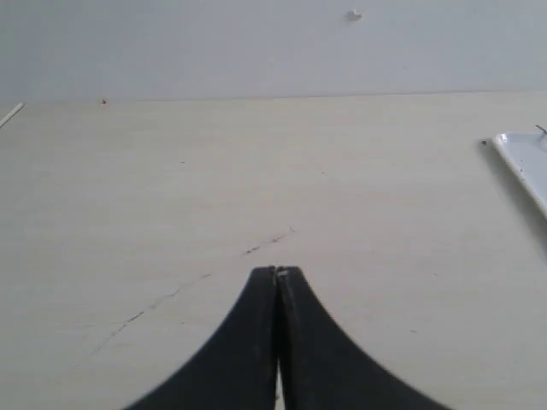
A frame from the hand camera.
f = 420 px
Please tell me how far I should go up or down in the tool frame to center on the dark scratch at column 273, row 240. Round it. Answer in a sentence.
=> Move the gripper 12 centimetres down.
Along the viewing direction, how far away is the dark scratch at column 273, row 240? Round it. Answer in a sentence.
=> Its depth is about 40 centimetres.
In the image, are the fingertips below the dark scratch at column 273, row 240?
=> Yes.
